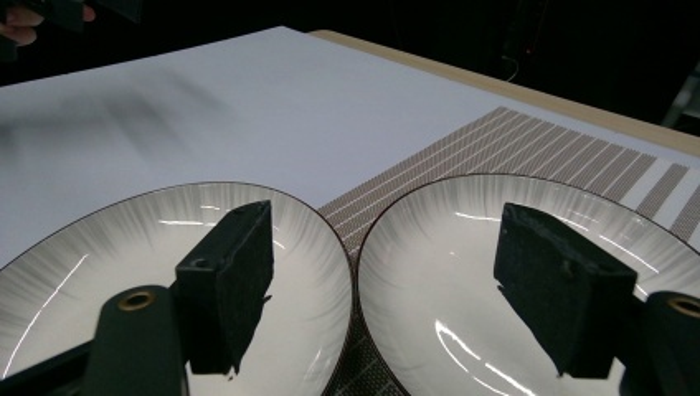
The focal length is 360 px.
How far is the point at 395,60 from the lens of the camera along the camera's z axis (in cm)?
57.2

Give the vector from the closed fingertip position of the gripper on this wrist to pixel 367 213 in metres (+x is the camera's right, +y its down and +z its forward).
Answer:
(0.005, 0.005, 0.157)

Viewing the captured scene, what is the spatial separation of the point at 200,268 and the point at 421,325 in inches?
6.25

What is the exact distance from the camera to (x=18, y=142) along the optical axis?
0.37 m

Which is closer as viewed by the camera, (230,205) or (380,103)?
(230,205)

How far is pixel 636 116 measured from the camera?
51.91 inches

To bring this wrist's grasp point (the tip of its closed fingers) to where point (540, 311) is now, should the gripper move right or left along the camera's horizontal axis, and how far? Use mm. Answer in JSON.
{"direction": "right", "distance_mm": 34}

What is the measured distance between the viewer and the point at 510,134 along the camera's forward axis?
0.35 metres

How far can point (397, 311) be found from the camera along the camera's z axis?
0.20 meters

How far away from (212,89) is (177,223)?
0.961ft

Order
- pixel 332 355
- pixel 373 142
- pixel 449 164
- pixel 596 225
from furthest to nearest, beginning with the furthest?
pixel 373 142 > pixel 449 164 > pixel 596 225 > pixel 332 355

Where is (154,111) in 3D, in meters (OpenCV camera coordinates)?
(-0.230, -0.102, 0.421)

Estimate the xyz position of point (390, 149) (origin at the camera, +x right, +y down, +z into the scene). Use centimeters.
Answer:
(3.9, -4.6, 33.9)

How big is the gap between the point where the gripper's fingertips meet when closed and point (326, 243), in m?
0.09

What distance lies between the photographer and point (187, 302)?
0.216 feet

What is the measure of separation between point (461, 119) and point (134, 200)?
0.31 m

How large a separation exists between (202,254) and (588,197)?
240 millimetres

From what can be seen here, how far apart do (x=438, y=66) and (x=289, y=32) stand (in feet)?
0.96

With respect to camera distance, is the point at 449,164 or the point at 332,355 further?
the point at 449,164

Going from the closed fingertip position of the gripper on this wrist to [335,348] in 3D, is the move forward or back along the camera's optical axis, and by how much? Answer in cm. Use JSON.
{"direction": "forward", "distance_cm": 4.1}

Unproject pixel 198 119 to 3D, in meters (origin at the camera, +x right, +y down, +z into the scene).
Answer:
(-0.168, -0.087, 0.400)

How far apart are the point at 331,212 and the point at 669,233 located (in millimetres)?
206

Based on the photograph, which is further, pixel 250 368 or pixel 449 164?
pixel 449 164

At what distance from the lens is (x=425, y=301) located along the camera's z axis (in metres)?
0.21

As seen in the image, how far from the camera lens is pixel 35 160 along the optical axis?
34.1 cm

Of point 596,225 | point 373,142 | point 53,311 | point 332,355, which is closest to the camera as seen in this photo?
point 332,355

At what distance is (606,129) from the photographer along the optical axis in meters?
0.35
